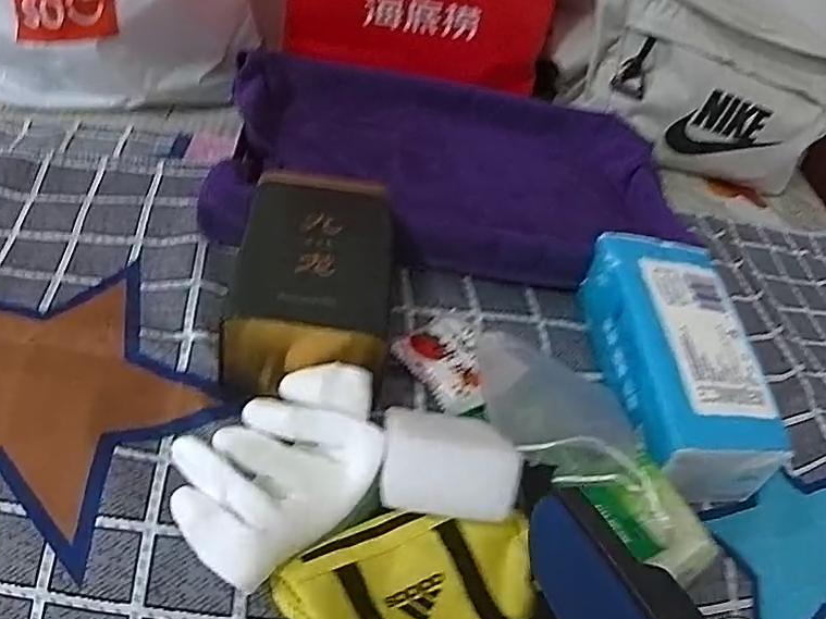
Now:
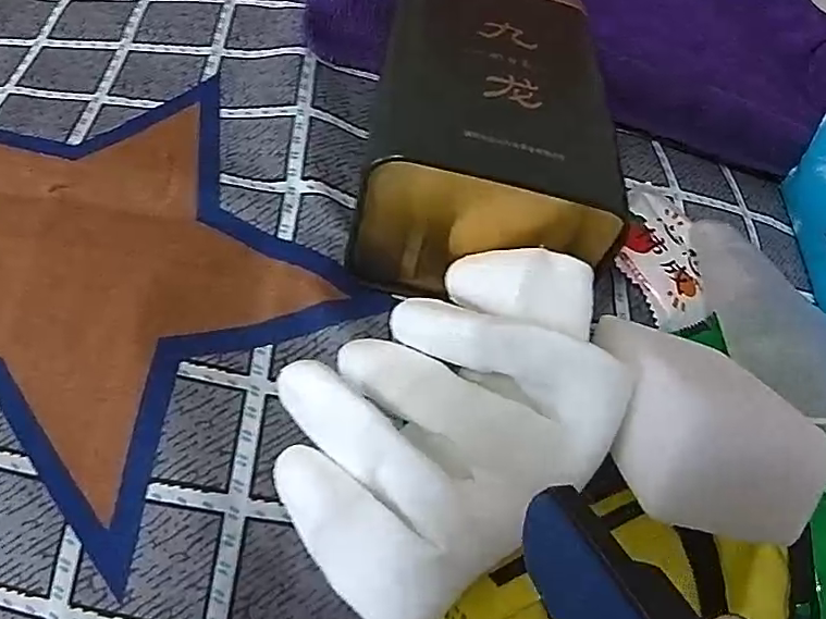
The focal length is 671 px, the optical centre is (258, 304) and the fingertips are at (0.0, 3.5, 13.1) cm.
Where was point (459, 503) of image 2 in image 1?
[278, 513]
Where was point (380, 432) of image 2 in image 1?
[229, 473]
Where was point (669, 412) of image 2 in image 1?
[407, 454]
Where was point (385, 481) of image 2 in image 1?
[232, 500]
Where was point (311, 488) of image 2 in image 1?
[188, 508]
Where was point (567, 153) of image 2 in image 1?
[344, 303]
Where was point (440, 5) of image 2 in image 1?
[275, 209]
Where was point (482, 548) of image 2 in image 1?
[294, 540]
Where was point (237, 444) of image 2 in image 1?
[150, 492]
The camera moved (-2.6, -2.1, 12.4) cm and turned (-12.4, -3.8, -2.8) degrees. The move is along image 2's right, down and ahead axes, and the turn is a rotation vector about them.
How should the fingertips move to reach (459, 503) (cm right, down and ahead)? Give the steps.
Same point in image 1: (278, 513)
Lens distortion: too large to triangulate
Estimated depth ≈ 14.4 cm
Right of the camera ≈ 4.6 cm
Down from the camera ≈ 4.6 cm
Offset = (right, down, depth) - fingertips = (4.6, 4.6, 14.4) - (0.0, 3.5, 13.1) = (4.6, 1.1, 1.3) cm
Between the fingers? maybe
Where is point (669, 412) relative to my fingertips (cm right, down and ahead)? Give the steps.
Same point in image 1: (407, 454)
Lens distortion: too large to triangulate
Estimated depth ≈ 13.3 cm
Right of the camera ≈ 9.5 cm
Down from the camera ≈ 2.5 cm
Offset = (right, down, depth) - fingertips = (9.5, 2.5, 13.3) - (0.0, 3.5, 13.1) = (9.5, -1.0, 0.2) cm
Between the fingers? no
